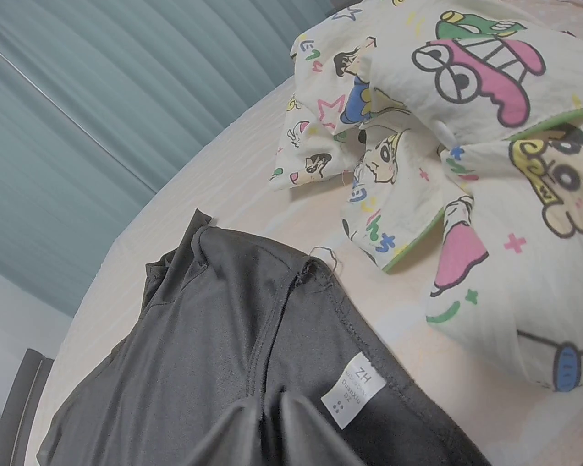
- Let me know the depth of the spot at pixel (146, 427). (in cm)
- About 13.0 centimeters
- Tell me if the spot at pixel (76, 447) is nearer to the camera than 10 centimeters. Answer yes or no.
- No
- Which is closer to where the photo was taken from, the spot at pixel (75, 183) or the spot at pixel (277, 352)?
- The spot at pixel (277, 352)
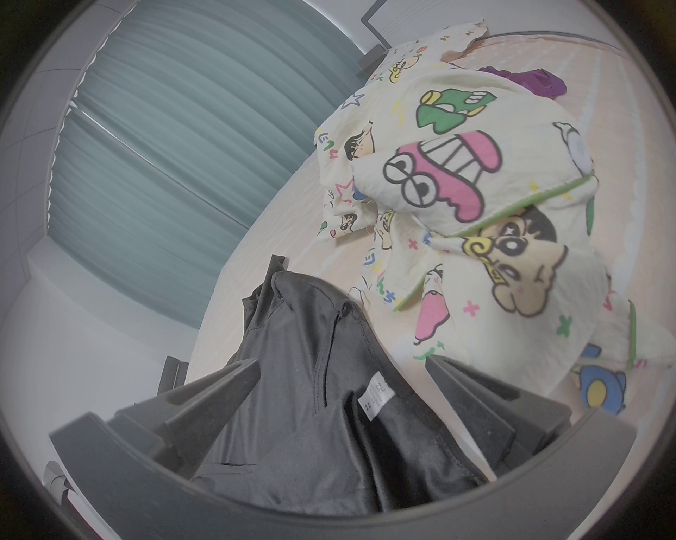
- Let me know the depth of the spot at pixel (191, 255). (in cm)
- About 140.1 centimeters
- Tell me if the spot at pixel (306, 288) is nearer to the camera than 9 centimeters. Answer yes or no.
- No
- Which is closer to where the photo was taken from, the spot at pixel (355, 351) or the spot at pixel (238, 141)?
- The spot at pixel (355, 351)
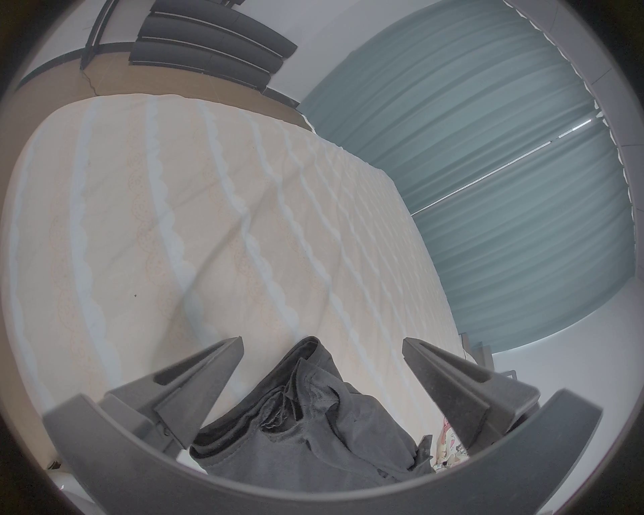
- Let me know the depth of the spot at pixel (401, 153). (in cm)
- About 122.5 centimeters
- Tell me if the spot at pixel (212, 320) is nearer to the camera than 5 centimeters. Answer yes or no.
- No
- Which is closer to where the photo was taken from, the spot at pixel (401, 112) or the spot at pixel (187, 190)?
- The spot at pixel (187, 190)
